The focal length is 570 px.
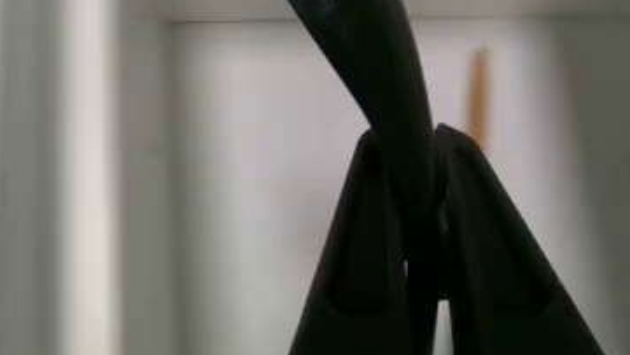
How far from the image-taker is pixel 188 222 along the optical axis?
0.303m

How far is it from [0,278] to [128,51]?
0.115 m

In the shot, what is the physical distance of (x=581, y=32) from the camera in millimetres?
343

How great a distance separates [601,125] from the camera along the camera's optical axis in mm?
331

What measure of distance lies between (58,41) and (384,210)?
0.141 metres

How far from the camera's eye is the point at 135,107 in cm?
24.3

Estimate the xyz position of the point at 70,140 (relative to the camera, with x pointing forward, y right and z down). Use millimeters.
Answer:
(185, -75, -11)

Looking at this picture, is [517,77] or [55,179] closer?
[55,179]

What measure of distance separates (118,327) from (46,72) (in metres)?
0.084

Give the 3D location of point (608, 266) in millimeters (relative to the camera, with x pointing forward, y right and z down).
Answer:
(315, 170, 52)

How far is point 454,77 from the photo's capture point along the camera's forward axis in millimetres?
333

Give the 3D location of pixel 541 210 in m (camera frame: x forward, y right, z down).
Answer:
(0.320, 0.132, 0.020)

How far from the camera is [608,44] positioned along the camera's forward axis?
34.2 cm

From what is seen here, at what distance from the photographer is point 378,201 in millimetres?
97

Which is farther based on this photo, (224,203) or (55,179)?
(224,203)

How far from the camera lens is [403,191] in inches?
3.72

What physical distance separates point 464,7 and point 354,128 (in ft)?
0.333

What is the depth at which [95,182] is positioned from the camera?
18.9 cm

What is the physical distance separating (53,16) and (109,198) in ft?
0.200

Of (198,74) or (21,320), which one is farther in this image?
(198,74)

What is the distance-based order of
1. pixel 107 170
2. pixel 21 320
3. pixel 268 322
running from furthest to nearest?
pixel 268 322 > pixel 107 170 > pixel 21 320

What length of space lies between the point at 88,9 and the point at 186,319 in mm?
157

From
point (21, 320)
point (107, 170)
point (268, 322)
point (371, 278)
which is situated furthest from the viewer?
point (268, 322)
